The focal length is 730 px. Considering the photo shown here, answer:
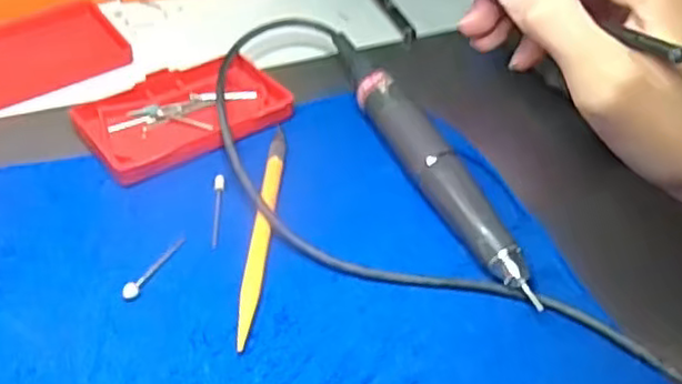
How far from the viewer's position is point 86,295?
0.326 m

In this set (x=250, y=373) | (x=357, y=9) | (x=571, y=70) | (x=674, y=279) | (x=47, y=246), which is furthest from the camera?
(x=357, y=9)

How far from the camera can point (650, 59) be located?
0.841 ft

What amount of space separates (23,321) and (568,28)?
0.251 meters

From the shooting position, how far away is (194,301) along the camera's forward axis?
329 mm

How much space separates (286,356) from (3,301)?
0.414ft

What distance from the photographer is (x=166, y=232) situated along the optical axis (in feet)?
1.169

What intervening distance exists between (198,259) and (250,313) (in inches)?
1.67

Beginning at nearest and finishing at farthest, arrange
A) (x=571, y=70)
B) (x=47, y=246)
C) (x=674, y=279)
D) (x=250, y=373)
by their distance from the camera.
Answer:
1. (x=571, y=70)
2. (x=250, y=373)
3. (x=47, y=246)
4. (x=674, y=279)

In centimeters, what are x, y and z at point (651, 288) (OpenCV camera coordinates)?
(19.3, 6.0, 45.3)

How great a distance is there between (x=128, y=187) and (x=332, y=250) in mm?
110

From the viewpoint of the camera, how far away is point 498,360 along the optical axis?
324 millimetres

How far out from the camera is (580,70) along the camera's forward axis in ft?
0.848

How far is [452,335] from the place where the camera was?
32.9 cm

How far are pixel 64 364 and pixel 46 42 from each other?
225 millimetres

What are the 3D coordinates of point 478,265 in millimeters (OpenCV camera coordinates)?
(67, 36, 355)

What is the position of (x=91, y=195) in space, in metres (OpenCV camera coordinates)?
(-0.126, 0.002, 0.369)

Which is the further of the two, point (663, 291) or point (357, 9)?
point (357, 9)

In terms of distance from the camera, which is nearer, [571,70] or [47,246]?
[571,70]

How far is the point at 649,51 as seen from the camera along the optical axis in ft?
0.844

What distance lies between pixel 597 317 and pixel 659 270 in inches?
5.44

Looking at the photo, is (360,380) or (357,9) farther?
(357,9)

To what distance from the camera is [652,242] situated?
453 mm
